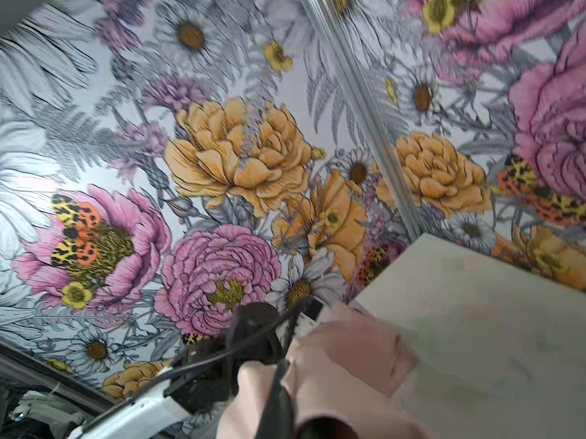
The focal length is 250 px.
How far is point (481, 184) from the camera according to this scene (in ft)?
1.78

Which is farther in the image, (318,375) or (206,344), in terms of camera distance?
(206,344)

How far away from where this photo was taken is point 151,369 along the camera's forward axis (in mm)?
674

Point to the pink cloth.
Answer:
[348,361]

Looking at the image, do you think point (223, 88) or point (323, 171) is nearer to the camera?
point (223, 88)

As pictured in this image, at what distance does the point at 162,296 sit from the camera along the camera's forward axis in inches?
24.93

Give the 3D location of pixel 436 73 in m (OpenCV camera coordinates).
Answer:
(0.270, -0.256, 0.472)

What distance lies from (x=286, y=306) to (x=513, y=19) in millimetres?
741

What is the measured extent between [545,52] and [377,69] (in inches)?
11.92

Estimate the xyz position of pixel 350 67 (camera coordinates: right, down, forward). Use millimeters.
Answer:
(141, -345, 615)

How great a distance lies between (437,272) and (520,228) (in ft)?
0.73

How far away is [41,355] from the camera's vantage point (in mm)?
568

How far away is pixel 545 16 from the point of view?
313 millimetres

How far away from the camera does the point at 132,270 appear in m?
0.59

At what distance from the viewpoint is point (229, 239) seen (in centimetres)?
65.6

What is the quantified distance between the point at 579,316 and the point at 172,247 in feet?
2.83

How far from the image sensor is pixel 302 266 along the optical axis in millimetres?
756

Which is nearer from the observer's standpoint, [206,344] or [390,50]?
[206,344]
